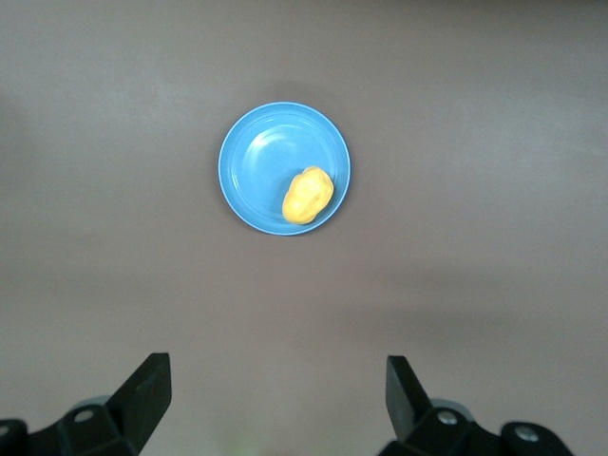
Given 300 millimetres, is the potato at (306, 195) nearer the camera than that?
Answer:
No
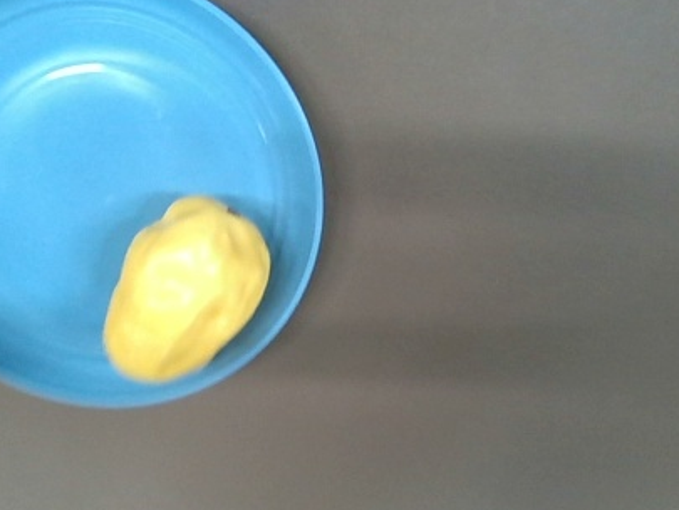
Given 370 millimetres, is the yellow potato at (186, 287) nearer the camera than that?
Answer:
Yes
